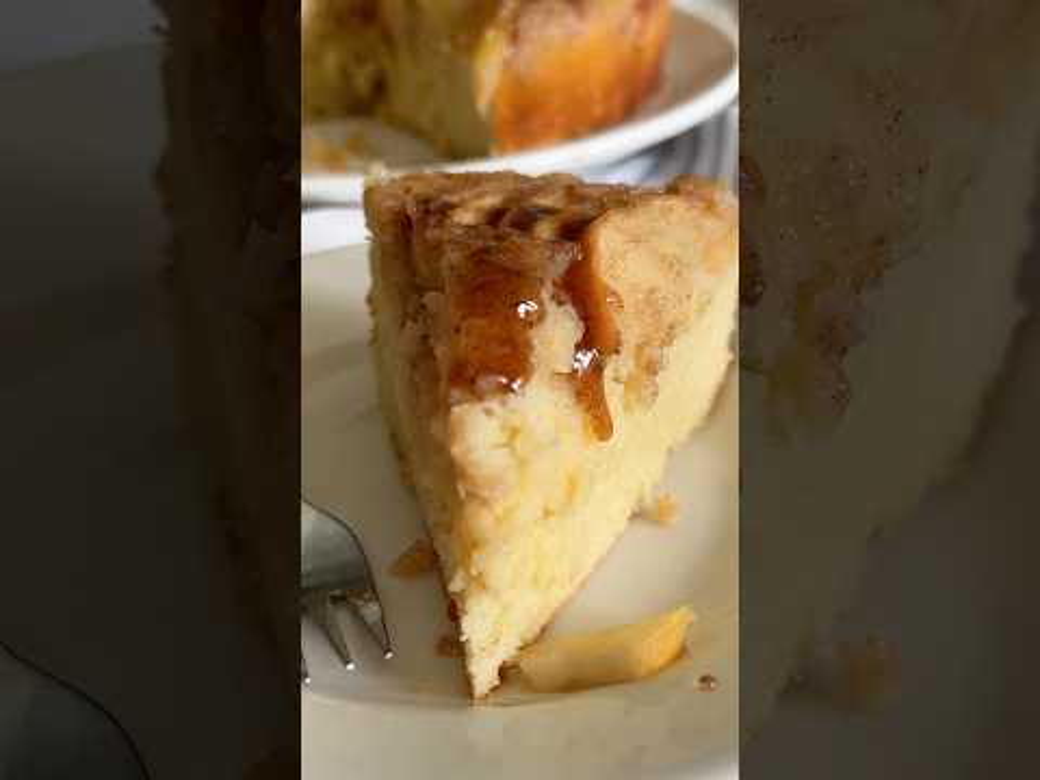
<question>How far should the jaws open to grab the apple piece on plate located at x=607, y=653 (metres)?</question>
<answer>0.011 m.</answer>
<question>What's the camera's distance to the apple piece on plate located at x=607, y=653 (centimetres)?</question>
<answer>40.0 cm.</answer>
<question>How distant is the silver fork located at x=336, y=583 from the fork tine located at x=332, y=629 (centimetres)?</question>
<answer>1.5 cm.</answer>
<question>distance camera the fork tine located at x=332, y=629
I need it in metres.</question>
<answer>0.412 m.</answer>
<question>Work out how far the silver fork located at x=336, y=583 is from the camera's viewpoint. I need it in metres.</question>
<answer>0.425 m.</answer>
